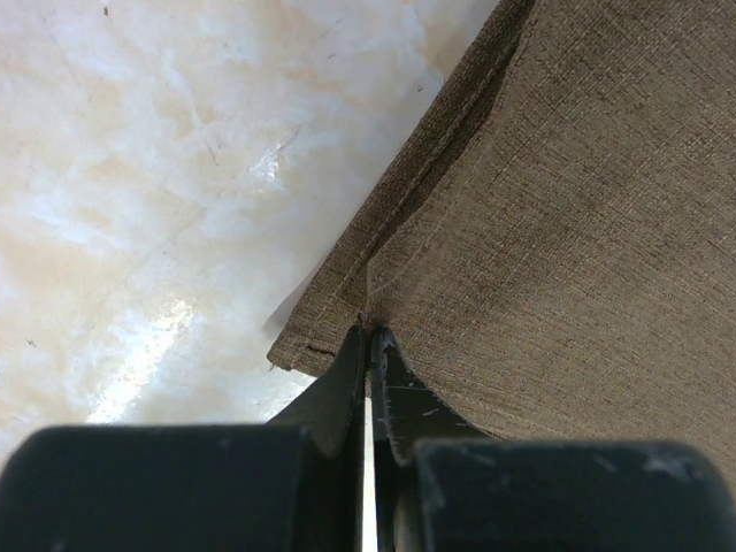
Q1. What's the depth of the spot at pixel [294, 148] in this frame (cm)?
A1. Roughly 13.6 cm

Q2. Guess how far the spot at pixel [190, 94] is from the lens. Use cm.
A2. Roughly 12.8 cm

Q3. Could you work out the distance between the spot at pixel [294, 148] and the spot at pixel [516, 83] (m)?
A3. Roughly 0.060 m

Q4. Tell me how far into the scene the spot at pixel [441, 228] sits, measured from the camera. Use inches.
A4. Roughly 5.6 in

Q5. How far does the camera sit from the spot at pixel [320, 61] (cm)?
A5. Roughly 12.5 cm

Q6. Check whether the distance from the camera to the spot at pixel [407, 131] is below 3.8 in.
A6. No

